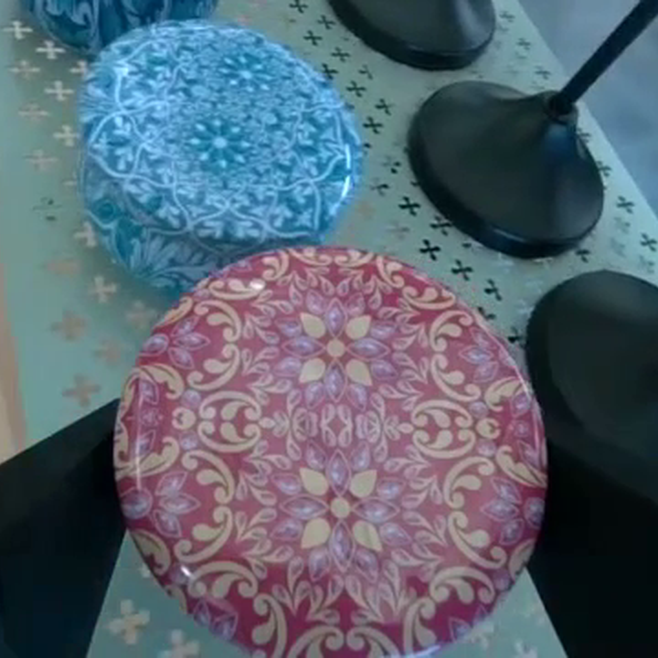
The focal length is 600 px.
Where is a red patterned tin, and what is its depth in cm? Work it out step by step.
Location: (333, 448)
Endpoints: (114, 452), (545, 452)
Size in pixels = 545 - 114 = 431 px
Real size ≈ 6.0 cm
Depth = focal length * real size / size in pixels = 600 * 6.0 / 431 = 8.4 cm
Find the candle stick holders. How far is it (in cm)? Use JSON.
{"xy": [509, 165], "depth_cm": 18.2}
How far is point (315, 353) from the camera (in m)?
0.09
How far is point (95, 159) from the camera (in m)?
0.12
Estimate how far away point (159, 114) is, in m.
0.12
